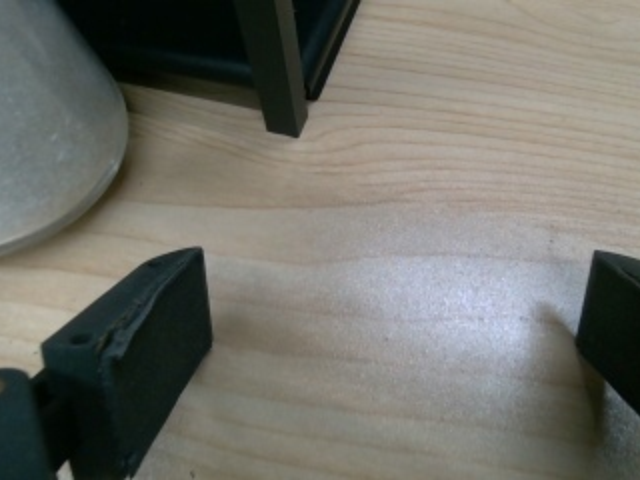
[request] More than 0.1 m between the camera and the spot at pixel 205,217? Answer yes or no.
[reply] no
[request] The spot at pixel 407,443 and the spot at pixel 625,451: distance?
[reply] 0.031 m
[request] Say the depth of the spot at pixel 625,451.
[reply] 0.057 m
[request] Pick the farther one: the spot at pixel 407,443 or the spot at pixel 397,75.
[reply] the spot at pixel 397,75
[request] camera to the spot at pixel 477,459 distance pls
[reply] 0.059 m
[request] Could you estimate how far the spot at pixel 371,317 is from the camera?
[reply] 0.069 m
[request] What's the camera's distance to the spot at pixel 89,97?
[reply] 0.071 m
